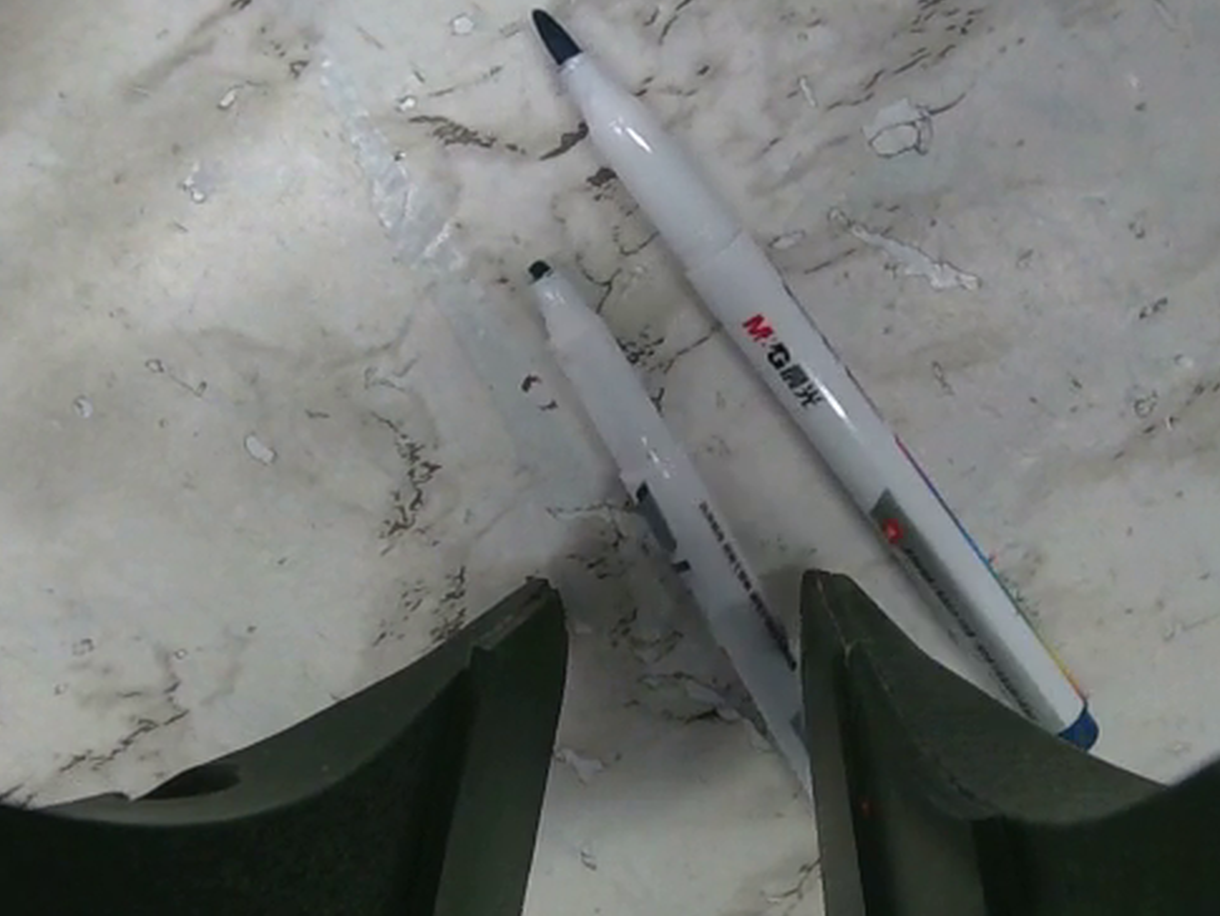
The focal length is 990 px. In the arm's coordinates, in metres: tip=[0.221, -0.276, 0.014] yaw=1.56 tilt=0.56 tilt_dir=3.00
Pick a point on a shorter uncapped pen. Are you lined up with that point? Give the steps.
Shorter uncapped pen: at (630, 421)
Going straight down, the gripper lands at: (678, 593)
Gap right in the picture ~ -0.006 m
Gap up in the picture ~ 0.027 m
Picture right, in the arm's axes = (cos(yaw), sin(yaw)) = (cos(1.56), sin(1.56)) = (0.011, 1.000)
Picture up, in the arm's axes = (-sin(yaw), cos(yaw)) = (-1.000, 0.011)
Move = gap right * picture right + gap up * picture up = -0.006 * (0.011, 1.000) + 0.027 * (-1.000, 0.011) = (-0.027, -0.006) m
Target = tip + move = (0.221, -0.276) + (-0.027, -0.006) = (0.194, -0.282) m
Length of the move = sqrt((-0.027)**2 + (-0.006)**2) = 0.028 m
Lined up (within 0.02 m)? 0.028 >= 0.02, so no
